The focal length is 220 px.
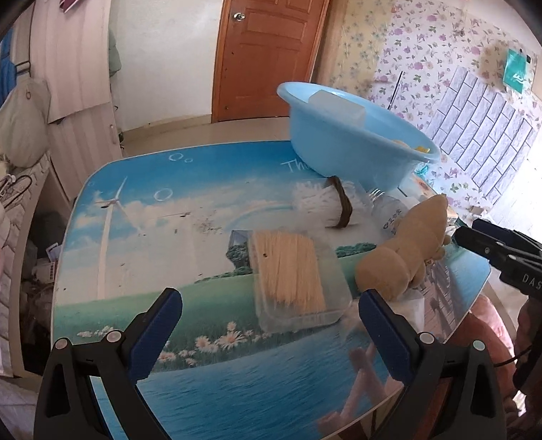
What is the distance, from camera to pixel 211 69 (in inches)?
48.95

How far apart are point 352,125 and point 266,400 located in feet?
0.76

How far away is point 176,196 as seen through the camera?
0.715 ft

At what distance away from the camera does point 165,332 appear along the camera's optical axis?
0.265 feet

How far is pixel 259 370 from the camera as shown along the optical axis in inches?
4.60

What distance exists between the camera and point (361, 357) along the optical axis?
129mm

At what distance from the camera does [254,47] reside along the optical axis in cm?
125.2

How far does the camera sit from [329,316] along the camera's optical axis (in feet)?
0.49

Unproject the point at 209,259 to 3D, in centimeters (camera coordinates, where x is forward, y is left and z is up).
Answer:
(17.1, 5.0, -3.2)

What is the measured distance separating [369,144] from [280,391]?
0.23m

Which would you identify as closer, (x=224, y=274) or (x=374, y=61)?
(x=224, y=274)

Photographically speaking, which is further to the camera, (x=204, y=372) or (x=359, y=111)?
(x=359, y=111)

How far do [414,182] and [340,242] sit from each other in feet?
0.87

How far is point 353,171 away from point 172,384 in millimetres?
266

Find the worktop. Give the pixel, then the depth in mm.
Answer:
(233,399), 100 mm

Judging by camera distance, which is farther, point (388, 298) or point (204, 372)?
point (388, 298)

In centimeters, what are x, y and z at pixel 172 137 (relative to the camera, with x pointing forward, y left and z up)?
(135.6, 69.1, 59.0)

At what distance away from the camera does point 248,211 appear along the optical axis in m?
0.22
